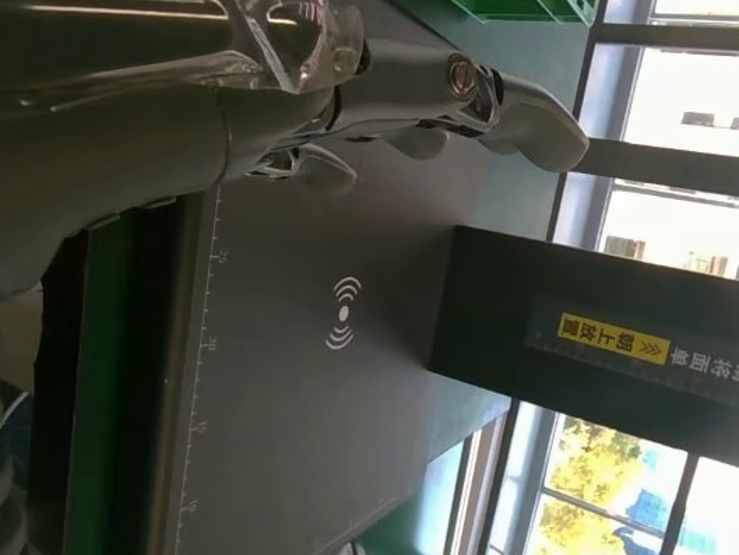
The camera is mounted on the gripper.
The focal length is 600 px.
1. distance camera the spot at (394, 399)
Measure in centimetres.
About 57.9cm
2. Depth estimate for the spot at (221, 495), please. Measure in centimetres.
About 39.0cm
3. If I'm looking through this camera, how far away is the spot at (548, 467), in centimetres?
About 347.3cm
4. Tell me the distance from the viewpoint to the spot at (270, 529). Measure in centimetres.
About 45.2cm
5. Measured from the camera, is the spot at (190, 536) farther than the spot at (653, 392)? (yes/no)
No
